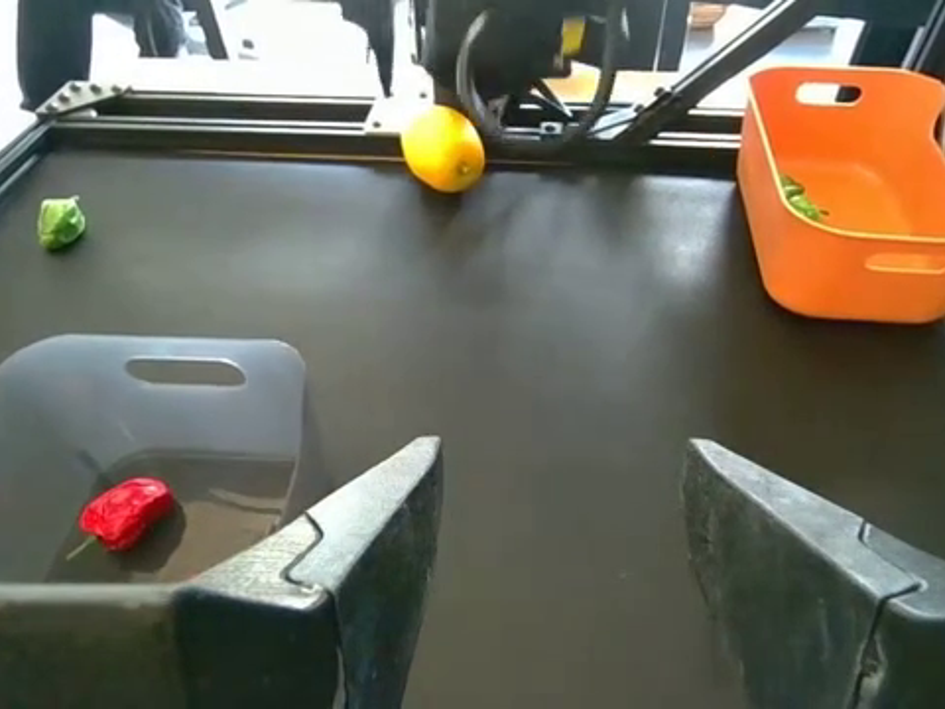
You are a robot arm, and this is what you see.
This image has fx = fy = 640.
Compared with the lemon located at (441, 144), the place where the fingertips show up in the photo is lower.
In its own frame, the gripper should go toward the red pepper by 18.9cm left and 11.1cm down.
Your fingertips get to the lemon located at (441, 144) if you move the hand 6.0cm left, 4.5cm up and 40.8cm forward.
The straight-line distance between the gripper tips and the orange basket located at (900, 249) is 32.8cm.
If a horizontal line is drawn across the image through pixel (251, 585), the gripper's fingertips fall above it.
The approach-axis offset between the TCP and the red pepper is 15.5cm.
